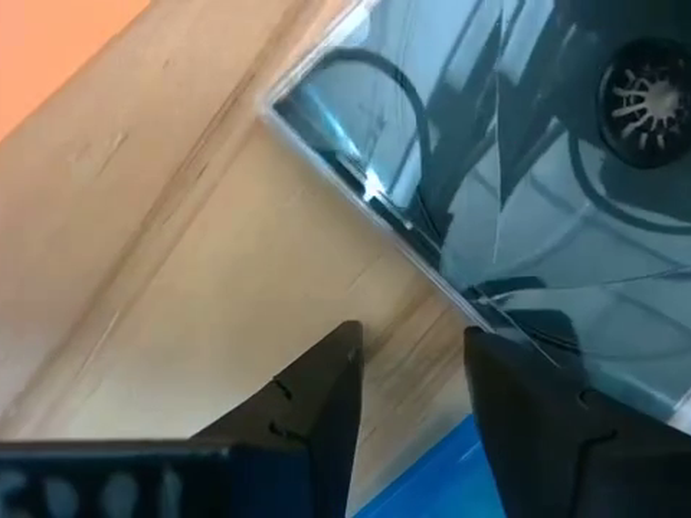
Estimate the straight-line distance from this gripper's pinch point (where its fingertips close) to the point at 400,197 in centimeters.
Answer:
3.5

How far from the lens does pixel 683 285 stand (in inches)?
4.49

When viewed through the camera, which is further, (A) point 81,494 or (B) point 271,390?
(B) point 271,390

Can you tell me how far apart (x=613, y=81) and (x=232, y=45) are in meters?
0.086

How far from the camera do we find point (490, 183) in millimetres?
111

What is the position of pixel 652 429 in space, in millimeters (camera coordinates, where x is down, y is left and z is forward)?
(23, -41, 59)

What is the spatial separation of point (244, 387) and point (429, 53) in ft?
0.289

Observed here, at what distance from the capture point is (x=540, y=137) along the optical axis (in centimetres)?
10.8

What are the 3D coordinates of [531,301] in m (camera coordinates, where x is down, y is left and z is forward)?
(0.011, -0.048, 0.118)

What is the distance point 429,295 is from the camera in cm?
11.5

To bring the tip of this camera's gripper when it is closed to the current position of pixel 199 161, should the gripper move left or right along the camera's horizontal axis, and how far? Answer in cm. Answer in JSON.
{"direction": "left", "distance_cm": 4.7}

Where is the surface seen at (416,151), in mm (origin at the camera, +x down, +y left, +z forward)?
(-25, -17, 109)

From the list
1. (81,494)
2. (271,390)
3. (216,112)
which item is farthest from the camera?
(216,112)

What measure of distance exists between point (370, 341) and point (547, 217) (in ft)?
0.175

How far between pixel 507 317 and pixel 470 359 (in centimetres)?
2.4

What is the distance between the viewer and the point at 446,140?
0.109m

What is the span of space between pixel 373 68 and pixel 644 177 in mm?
71

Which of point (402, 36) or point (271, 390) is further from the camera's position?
point (402, 36)

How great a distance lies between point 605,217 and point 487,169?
0.032m

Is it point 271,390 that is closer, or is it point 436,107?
point 271,390

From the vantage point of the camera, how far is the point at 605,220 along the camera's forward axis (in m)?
0.111

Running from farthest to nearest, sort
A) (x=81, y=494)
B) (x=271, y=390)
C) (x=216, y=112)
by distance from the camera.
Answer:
(x=216, y=112) → (x=271, y=390) → (x=81, y=494)

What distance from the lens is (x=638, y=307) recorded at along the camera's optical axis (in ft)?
0.381

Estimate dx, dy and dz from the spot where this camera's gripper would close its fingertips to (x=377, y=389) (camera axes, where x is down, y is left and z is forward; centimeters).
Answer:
(1.2, 0.9, 0.7)

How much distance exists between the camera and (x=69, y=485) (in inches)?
1.45

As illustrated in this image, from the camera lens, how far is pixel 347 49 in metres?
0.103
